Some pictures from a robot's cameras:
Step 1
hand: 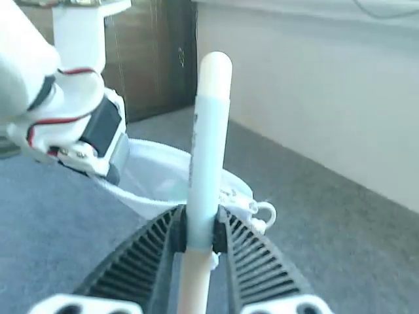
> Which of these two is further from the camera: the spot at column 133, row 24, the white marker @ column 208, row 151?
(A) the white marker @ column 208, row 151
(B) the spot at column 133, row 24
(B)
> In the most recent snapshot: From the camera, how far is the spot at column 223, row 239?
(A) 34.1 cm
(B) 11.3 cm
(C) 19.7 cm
(B)
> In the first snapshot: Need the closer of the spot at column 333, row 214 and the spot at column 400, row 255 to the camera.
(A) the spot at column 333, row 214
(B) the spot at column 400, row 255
(B)
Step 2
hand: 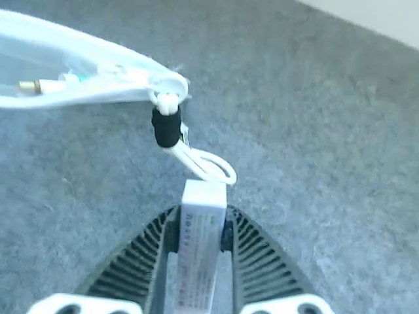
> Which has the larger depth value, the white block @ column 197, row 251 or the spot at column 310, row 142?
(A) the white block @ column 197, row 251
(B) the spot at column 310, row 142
(B)
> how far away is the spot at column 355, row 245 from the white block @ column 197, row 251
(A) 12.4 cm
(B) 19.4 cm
(B)
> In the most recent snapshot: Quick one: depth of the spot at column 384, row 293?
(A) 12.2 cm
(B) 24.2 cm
(B)
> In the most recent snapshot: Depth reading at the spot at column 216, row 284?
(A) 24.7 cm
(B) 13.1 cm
(A)
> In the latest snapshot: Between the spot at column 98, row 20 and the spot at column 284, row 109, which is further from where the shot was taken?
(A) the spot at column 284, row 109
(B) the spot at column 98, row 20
(B)
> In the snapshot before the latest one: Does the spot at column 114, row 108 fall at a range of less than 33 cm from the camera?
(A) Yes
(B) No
(A)
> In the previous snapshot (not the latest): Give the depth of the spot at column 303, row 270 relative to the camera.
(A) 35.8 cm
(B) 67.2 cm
(A)
